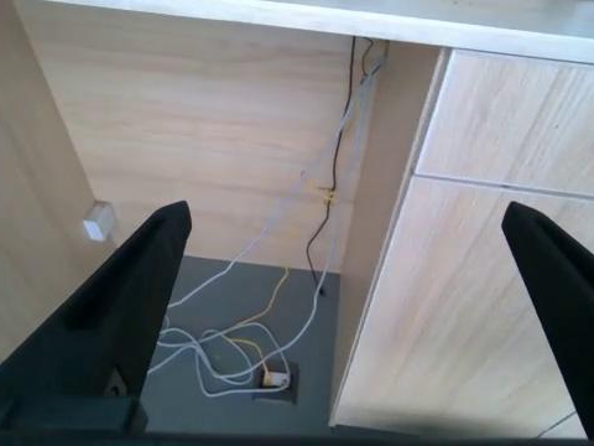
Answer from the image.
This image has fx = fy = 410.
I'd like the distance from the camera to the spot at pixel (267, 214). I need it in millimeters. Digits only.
1146

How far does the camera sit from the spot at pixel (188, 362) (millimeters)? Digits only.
1094

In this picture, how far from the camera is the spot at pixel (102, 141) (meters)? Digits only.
1.050

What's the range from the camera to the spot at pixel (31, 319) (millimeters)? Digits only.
1002

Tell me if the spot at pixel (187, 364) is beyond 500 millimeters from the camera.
Yep.

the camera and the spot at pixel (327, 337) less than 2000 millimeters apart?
Yep.

